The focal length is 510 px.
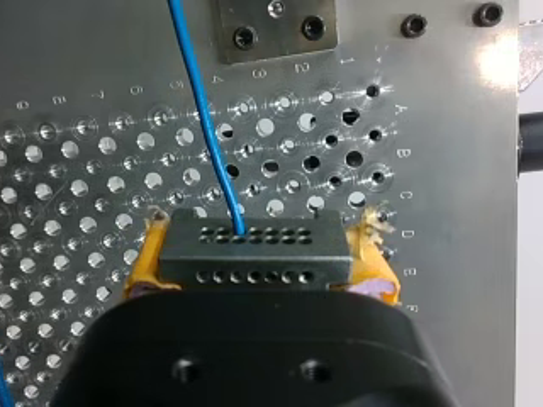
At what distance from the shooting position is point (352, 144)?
24.5 cm

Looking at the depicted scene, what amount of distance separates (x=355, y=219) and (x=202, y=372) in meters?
0.191

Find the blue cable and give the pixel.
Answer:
(204, 119)

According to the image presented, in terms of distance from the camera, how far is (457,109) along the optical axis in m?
0.237

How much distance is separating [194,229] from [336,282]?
0.124ft

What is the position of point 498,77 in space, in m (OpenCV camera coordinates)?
(0.101, -0.056, 0.232)

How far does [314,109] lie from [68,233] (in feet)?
0.484

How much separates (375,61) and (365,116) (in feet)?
0.081

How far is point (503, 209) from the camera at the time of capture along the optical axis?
24.8 centimetres

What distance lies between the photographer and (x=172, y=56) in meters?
0.242

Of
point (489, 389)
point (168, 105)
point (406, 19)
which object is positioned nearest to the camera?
point (406, 19)

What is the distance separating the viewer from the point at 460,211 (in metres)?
0.250

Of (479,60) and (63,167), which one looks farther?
(63,167)

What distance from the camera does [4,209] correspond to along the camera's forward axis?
0.273 meters

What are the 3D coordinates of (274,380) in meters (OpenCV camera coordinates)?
(0.000, 0.025, 0.071)

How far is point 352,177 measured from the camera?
25.0 centimetres

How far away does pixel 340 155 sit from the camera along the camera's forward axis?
0.811 feet

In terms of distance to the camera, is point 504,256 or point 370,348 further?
point 504,256
